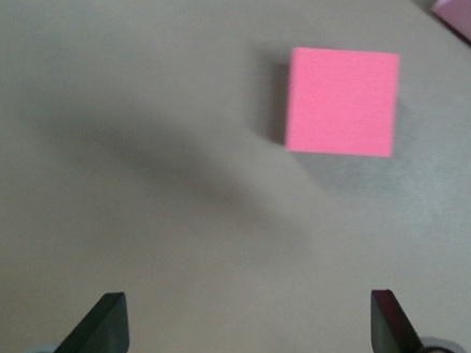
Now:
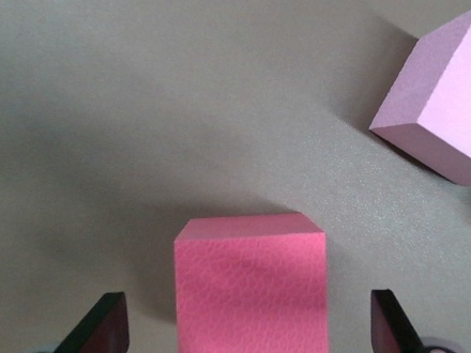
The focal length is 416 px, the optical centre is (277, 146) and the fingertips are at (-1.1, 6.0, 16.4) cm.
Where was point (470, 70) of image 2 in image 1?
out of view
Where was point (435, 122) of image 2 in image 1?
out of view
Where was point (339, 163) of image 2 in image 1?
[406, 36]
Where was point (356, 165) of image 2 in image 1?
[419, 39]
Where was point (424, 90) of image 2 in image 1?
out of view
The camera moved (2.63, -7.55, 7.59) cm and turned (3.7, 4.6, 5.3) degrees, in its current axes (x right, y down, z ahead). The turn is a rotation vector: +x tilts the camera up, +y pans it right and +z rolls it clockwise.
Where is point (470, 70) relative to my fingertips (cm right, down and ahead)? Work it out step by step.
Match in image 1: out of view, so can't triangulate
Depth by eye ≈ 17.3 cm
Right of the camera = (x - centre x) * depth / focal length = (470 - 277) * 17.3 / 416 = 8.0 cm
Down from the camera = (y - centre y) * depth / focal length = (70 - 146) * 17.3 / 416 = -3.2 cm
Offset = (right, down, depth) - fingertips = (8.0, -3.2, 17.3) - (-1.1, 6.0, 16.4) = (9.1, -9.2, 0.9) cm
Is that point where the fingertips would close? no
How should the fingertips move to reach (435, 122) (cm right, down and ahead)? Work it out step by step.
Match in image 1: out of view, so can't triangulate
Depth by eye ≈ 17.2 cm
Right of the camera = (x - centre x) * depth / focal length = (435 - 277) * 17.2 / 416 = 6.5 cm
Down from the camera = (y - centre y) * depth / focal length = (122 - 146) * 17.2 / 416 = -1.0 cm
Offset = (right, down, depth) - fingertips = (6.5, -1.0, 17.2) - (-1.1, 6.0, 16.4) = (7.6, -7.0, 0.8) cm
Is that point where the fingertips would close? no
